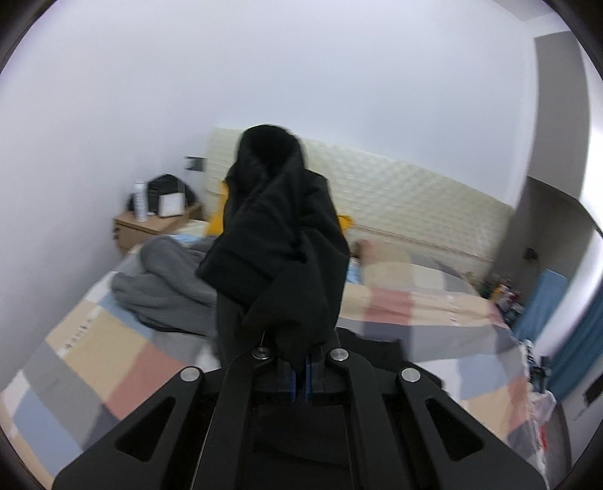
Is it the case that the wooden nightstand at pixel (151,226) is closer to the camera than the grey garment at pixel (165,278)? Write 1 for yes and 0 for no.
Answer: 0
